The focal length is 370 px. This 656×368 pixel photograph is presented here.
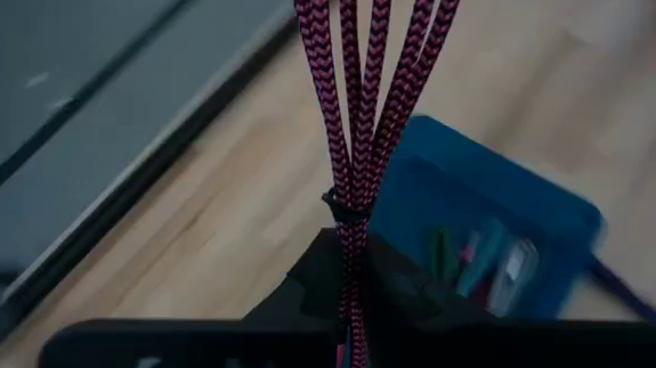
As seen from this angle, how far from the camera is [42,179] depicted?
1.427 metres

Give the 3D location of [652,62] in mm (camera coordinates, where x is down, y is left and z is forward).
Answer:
(-134, -355, 410)

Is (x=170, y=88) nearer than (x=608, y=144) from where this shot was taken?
No

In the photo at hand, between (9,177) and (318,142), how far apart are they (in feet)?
5.383

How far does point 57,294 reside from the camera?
1.265 ft

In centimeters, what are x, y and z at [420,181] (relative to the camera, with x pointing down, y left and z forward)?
(-0.2, -9.7, 38.9)

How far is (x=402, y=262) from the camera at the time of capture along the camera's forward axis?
0.083 m

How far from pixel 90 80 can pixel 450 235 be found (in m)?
1.710

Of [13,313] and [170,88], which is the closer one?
[13,313]

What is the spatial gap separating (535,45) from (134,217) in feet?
1.627

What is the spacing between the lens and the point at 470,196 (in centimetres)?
37.8

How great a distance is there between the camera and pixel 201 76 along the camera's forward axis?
1.497 meters

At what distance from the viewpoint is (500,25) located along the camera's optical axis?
0.439 meters

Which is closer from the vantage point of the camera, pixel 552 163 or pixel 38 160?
pixel 552 163

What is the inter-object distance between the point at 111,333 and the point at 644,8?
1.943 ft

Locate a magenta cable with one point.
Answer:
(365, 116)

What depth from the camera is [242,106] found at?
1.421 feet

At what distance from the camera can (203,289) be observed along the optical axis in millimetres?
376
